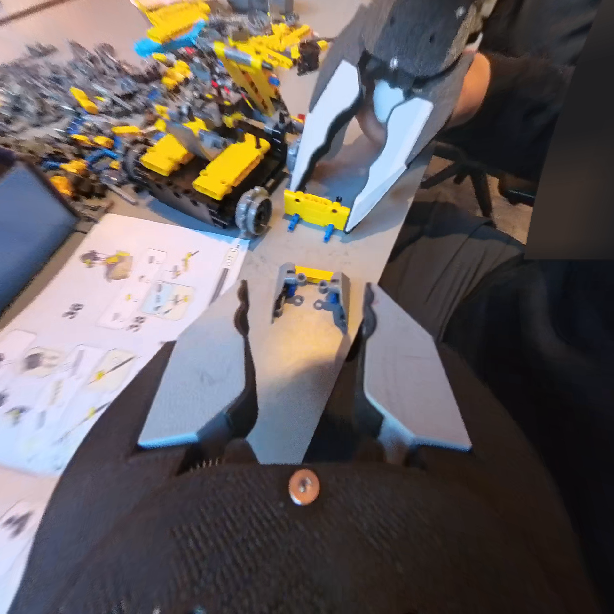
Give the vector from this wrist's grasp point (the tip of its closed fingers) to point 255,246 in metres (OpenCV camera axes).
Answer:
(-0.044, -0.037, 0.066)

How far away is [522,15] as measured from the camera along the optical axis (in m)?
0.667

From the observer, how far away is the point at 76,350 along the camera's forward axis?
16.1 centimetres

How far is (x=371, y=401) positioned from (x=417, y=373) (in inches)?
0.75

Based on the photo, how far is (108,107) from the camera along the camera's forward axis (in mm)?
270

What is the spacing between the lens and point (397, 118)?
18.6cm

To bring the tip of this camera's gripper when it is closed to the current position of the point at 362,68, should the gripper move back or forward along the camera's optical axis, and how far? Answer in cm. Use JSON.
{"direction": "forward", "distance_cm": 4.6}

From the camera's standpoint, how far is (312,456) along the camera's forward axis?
0.156 m

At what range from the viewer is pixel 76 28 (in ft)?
1.155

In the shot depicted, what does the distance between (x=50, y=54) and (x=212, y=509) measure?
1.762ft

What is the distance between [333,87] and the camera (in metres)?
0.195

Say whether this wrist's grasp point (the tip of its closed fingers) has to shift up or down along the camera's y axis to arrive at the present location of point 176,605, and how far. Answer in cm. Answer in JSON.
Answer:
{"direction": "down", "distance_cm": 5.8}

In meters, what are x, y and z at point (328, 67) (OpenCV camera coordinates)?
(0.016, -0.180, 0.194)

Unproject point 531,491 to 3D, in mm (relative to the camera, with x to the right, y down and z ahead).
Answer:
(46, 38, 53)

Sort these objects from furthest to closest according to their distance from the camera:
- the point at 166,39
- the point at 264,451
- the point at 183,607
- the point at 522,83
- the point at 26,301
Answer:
the point at 166,39
the point at 522,83
the point at 26,301
the point at 264,451
the point at 183,607

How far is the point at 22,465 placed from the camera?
13.6 centimetres

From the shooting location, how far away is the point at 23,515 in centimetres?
12.2

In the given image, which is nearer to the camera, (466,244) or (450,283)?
(450,283)

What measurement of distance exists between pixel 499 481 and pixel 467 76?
0.300 metres

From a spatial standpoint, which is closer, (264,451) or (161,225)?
(264,451)

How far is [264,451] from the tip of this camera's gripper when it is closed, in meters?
0.104

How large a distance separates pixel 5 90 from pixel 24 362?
310mm

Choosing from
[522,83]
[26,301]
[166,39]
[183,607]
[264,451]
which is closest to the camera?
[183,607]

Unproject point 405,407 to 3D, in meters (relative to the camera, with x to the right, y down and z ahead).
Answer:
(0.026, 0.027, 0.069)

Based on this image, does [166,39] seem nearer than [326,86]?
No

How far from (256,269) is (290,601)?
0.622ft

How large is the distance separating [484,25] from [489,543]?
1.137m
